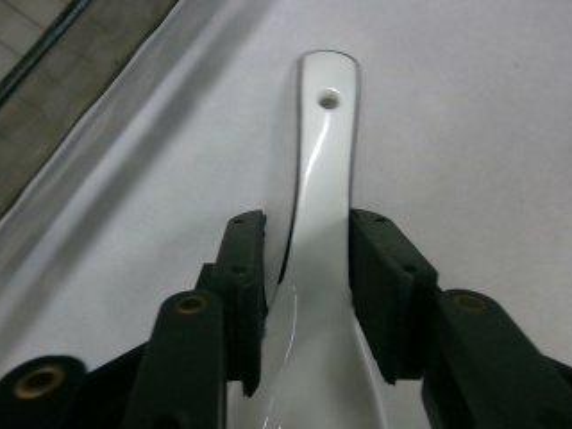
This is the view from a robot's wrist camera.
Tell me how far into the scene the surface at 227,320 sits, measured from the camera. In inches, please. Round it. 3 in
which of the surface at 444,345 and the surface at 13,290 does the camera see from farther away the surface at 13,290
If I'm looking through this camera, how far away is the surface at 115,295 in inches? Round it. 4 in
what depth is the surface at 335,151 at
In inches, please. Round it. 4 in
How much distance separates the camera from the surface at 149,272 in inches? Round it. 4 in
